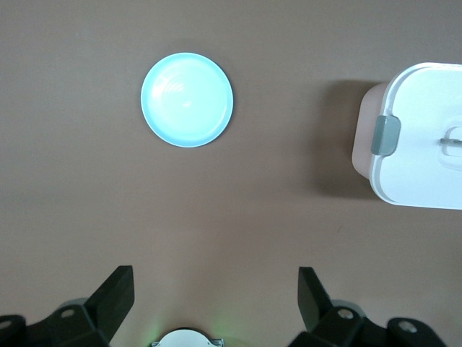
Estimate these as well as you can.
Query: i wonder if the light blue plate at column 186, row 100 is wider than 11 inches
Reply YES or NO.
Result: NO
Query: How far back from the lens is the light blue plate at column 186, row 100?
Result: 58 centimeters
